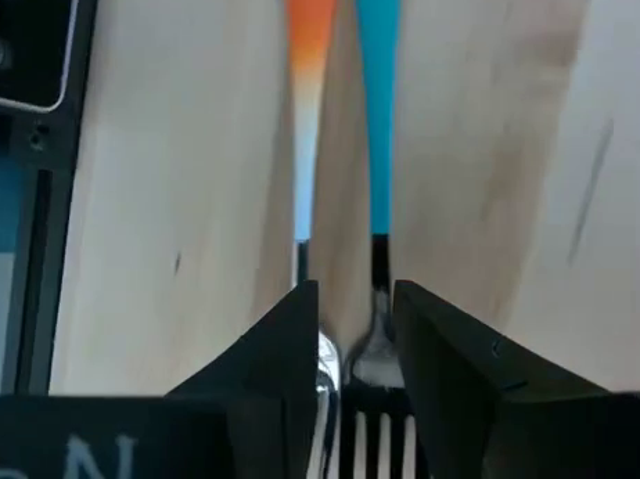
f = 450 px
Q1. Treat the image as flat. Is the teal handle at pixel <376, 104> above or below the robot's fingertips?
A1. In the image, the teal handle at pixel <376, 104> is above the robot's fingertips.

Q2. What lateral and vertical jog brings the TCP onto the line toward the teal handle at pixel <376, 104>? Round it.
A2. Lining the jaws up with the teal handle at pixel <376, 104> requires a translation of 0 centimeters right and 4 centimeters up.

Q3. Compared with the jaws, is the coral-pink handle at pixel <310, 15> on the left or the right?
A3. With the gripper as reference, the coral-pink handle at pixel <310, 15> sits to the left.

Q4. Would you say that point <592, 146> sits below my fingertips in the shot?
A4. No.

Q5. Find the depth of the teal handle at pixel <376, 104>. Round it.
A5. Seen from the camera, the teal handle at pixel <376, 104> lies at a depth of 12 centimeters.

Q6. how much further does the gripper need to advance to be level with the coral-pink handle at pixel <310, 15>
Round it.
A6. The approach-axis offset between the TCP and the coral-pink handle at pixel <310, 15> is 4 centimeters.

